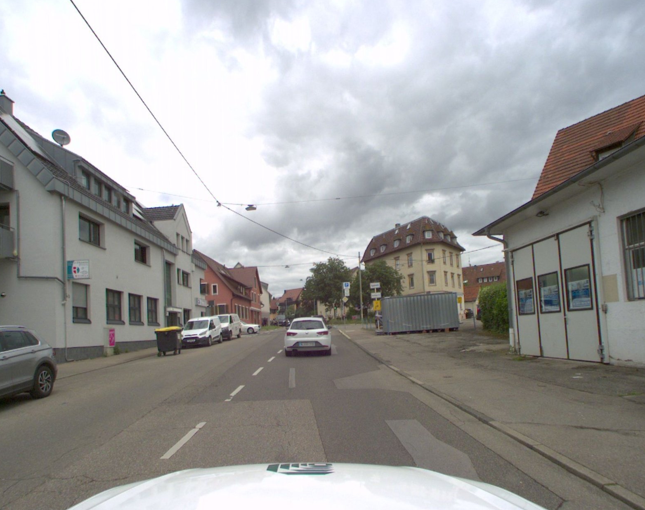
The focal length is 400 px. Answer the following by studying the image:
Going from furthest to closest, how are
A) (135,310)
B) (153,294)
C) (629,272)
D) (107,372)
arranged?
(153,294) > (135,310) > (107,372) > (629,272)

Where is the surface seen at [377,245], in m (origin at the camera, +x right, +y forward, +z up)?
(9.57, 73.71, 1.40)

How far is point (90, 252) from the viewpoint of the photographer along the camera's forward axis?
18562 mm

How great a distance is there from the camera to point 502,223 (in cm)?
1314

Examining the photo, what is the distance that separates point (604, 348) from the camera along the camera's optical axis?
9206mm

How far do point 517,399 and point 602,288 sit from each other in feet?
14.8

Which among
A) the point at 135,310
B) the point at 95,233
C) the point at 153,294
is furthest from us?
the point at 153,294

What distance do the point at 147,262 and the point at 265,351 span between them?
1240 cm

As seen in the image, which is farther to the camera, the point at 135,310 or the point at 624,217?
the point at 135,310

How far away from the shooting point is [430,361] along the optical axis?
38.9 feet

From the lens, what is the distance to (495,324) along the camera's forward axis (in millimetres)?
21316

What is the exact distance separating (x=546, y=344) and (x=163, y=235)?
26344 mm

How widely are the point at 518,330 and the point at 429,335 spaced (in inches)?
346

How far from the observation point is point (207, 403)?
695cm

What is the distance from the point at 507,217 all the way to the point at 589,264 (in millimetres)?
2991

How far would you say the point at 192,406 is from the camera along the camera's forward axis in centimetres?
675

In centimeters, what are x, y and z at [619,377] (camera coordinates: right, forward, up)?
(561, 780, -233)

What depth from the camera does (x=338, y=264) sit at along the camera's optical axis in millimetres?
66650

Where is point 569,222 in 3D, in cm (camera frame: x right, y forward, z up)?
(614, 1073, 73)

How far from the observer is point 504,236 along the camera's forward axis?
13819 millimetres

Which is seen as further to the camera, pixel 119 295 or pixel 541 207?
pixel 119 295

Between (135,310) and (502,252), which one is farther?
(135,310)

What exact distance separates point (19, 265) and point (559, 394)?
18854 mm
